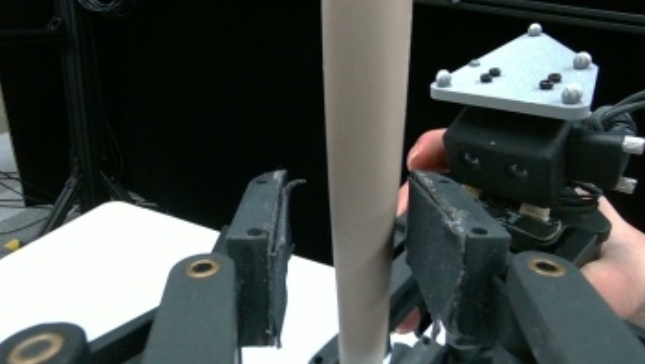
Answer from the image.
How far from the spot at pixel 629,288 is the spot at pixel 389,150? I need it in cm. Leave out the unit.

12.8

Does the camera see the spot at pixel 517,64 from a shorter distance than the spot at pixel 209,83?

Yes.

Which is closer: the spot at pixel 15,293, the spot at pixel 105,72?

spot at pixel 15,293

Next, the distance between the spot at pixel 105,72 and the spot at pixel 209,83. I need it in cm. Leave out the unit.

40.2

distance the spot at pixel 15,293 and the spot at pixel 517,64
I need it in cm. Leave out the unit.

52.9

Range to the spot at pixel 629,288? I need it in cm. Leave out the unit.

14.9

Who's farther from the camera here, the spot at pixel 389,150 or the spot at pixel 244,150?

spot at pixel 244,150

